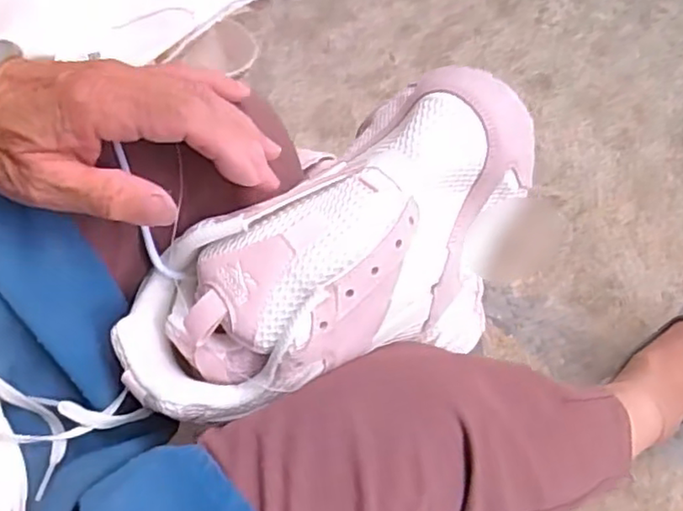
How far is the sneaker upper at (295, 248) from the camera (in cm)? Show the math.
Edges: (123, 383), (534, 136)
Actual size ≈ 24.2 cm
Size in pixels = √((534 − 123)² + (383 − 136)²) = 480 px
Focal length ≈ 650 px
Depth = focal length × actual size / size in pixels = 650 × 24.2 / 480 = 32.8 cm
